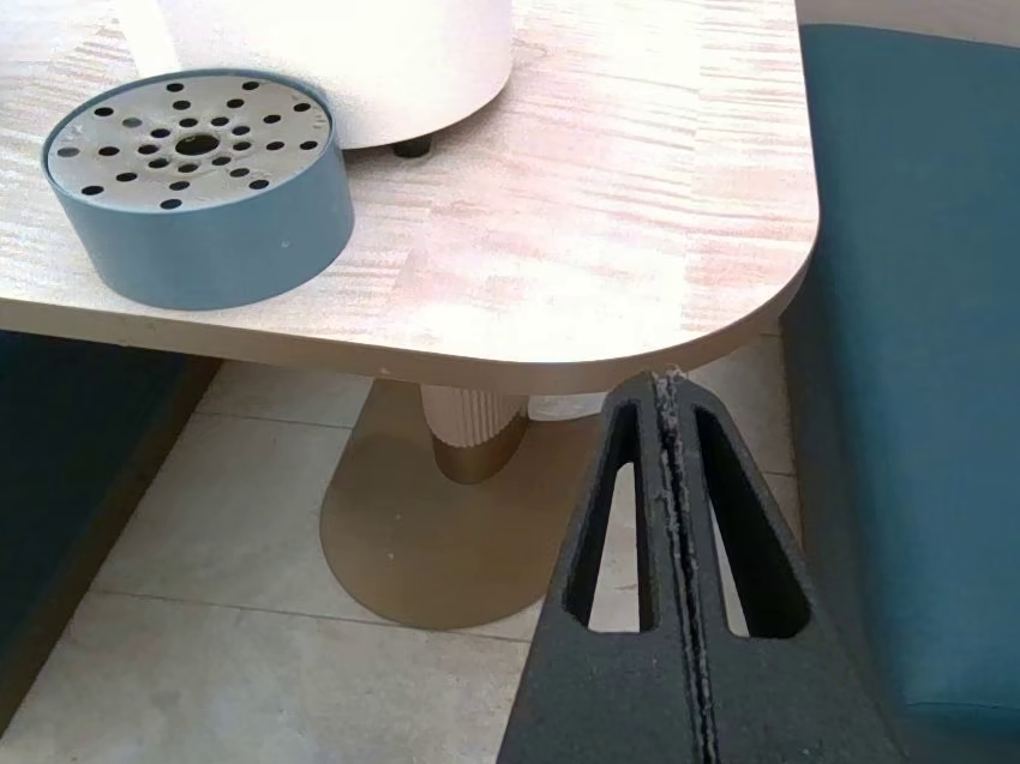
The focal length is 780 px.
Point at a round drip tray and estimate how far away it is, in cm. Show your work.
Pixel: (199, 186)
Endpoints: (68, 215), (342, 162)
Size in pixels = sqrt((342 - 68)**2 + (215 - 162)**2) = 279 px
Actual size ~ 11.2 cm
Depth = focal length * actual size / size in pixels = 780 * 11.2 / 279 = 31.3 cm
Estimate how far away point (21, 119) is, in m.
0.43
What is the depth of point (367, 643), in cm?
101.0
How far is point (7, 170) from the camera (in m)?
0.40
